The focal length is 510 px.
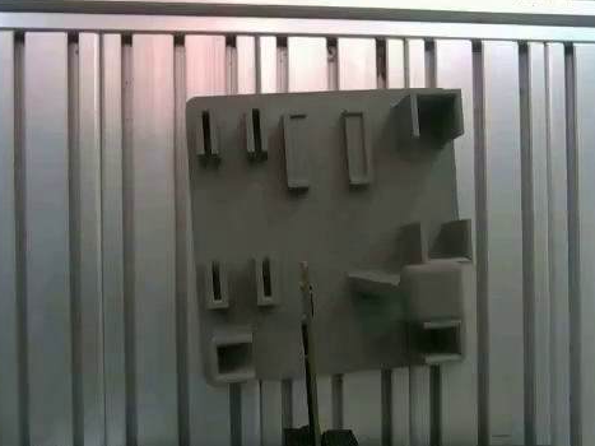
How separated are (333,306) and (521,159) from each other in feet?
0.65

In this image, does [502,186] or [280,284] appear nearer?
[280,284]

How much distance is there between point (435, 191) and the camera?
1.311 ft

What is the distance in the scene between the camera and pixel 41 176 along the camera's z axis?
0.38 m

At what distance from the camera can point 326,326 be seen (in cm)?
38.3

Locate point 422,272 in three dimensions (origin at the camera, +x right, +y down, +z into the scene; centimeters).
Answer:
(6.3, 2.5, 25.4)

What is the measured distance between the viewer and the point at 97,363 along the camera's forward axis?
370 millimetres

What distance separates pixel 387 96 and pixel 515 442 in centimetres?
29.5

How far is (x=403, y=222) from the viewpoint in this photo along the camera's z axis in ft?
1.29

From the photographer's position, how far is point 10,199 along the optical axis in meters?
0.37

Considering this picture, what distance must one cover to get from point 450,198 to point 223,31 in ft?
0.72

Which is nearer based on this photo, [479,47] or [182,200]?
[182,200]

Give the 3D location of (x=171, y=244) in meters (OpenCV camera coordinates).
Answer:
(-0.096, 0.016, 0.382)

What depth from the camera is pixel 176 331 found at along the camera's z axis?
1.238 feet

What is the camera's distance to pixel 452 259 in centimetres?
36.3

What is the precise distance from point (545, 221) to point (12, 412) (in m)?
0.44

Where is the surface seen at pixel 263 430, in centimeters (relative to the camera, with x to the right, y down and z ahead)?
(-2.6, 16.0, 37.9)

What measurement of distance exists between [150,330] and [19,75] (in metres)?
0.22

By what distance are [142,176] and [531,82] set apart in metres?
0.32

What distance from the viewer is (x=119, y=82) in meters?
0.39

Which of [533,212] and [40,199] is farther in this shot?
[533,212]
